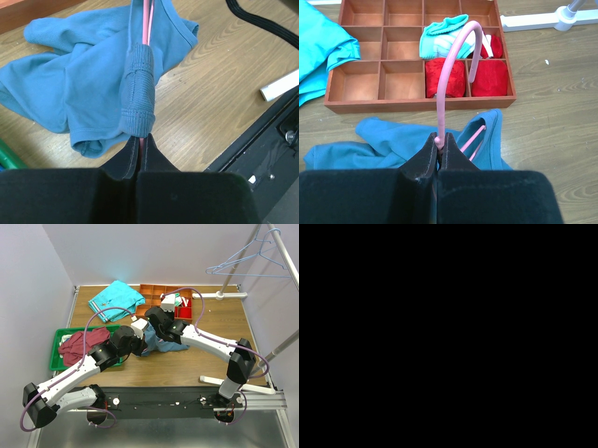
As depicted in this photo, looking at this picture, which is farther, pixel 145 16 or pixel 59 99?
pixel 59 99

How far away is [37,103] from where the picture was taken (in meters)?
0.292

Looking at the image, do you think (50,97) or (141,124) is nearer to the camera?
(141,124)

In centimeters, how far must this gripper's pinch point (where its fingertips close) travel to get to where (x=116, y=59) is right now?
19.4

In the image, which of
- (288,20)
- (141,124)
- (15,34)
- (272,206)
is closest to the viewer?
(141,124)

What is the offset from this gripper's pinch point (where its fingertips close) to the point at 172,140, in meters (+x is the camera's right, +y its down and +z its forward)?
(0.048, 0.030, 0.196)

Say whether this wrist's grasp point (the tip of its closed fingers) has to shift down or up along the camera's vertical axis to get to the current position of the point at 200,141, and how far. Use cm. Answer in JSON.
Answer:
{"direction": "down", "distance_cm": 3.5}

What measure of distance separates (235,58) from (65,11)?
0.357 m

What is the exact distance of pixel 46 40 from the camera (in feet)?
0.945

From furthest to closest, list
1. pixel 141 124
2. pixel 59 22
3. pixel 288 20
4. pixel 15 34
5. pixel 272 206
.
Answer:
pixel 288 20, pixel 272 206, pixel 15 34, pixel 59 22, pixel 141 124

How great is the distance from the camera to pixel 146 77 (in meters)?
0.132

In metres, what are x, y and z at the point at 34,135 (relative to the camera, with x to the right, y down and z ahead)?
(-0.192, 0.036, 0.297)

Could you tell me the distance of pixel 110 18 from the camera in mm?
337

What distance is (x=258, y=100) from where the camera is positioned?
0.397 metres

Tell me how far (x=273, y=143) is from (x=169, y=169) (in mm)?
408

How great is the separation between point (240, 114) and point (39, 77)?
39.0cm

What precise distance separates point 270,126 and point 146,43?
1.243ft

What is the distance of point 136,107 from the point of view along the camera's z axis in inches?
5.00

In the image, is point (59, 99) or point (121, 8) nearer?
point (59, 99)

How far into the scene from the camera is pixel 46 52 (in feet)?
1.015

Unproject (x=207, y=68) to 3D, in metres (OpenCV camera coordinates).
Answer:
(0.118, -0.096, 0.380)

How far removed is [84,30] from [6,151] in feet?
0.709

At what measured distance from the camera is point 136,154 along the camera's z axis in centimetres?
9.8

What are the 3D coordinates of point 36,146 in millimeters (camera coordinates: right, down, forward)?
(-186, 52, 296)

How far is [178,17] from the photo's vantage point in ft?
1.061

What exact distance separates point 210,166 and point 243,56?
0.252 m

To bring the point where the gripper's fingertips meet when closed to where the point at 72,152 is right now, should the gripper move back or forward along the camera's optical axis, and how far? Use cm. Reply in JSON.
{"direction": "forward", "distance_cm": 15.7}
